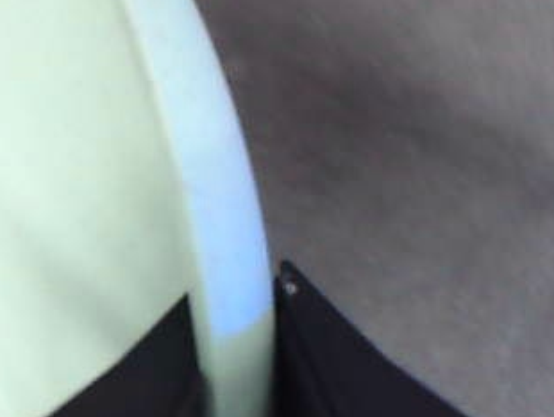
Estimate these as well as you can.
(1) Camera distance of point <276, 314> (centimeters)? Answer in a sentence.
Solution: Seen from the camera, point <276, 314> lies at a depth of 11.3 cm.
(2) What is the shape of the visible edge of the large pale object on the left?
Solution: The visible edge is a smooth, curved arc.
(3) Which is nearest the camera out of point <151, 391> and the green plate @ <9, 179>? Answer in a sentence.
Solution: Point <151, 391> and the green plate @ <9, 179> differ in depth, and the closer of them is point <151, 391>.
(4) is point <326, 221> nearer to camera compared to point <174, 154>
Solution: Nope.
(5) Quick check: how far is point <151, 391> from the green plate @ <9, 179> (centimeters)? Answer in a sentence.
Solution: The distance of point <151, 391> from the green plate @ <9, 179> is about 12.1 cm.
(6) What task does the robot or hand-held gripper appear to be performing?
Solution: Gripping a plate-like object
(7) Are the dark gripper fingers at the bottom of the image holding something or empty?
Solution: The gripper fingers appear to be closed around the rim of the pale object.
